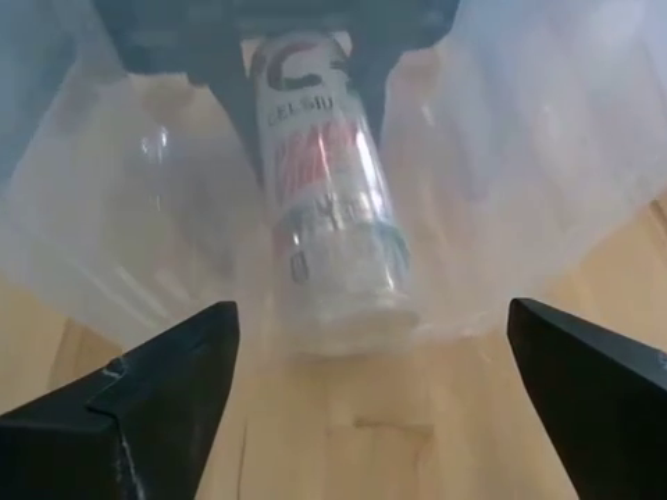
Comparing the spot at pixel (342,429) with the spot at pixel (595,402), the nearer to the camera is the spot at pixel (595,402).
Measured from the camera, the spot at pixel (381,418) is 7.3 inches away.
The 3D distance between the spot at pixel (595,402) and the spot at pixel (620,414) comes to 0.2 inches.
The estimated distance from the spot at pixel (381,418) to the spot at pixel (113,229) is 6.6 inches.
